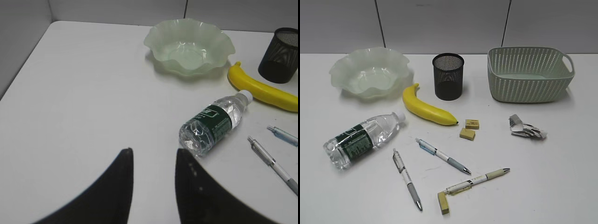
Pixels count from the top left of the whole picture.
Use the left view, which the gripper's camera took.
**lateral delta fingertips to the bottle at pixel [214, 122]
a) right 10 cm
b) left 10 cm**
a)

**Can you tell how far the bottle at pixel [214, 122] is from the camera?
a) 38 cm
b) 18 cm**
a)

